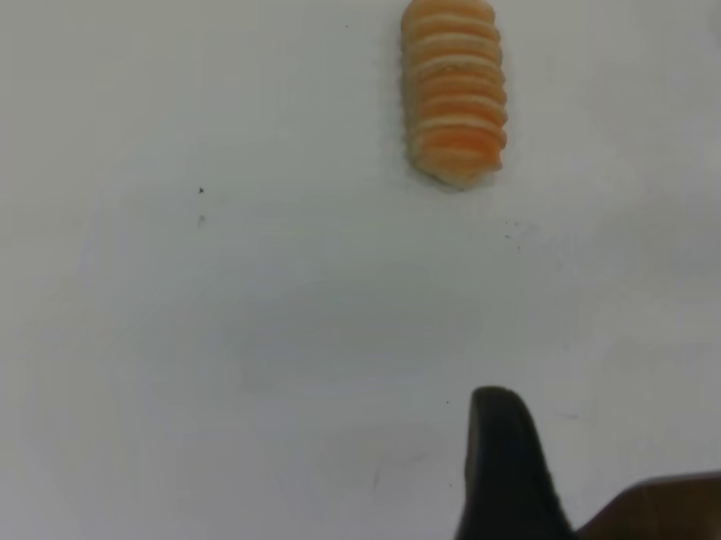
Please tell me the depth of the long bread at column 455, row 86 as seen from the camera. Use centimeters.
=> Its depth is about 47.4 centimeters.
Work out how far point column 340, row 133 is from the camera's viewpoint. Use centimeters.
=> 51.0 centimeters from the camera.
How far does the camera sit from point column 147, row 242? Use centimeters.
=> 47.6 centimeters from the camera.
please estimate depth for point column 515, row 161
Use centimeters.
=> About 49.9 centimeters.
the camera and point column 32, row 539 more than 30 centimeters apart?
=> Yep
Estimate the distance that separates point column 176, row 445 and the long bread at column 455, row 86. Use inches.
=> I'd say 10.4 inches.
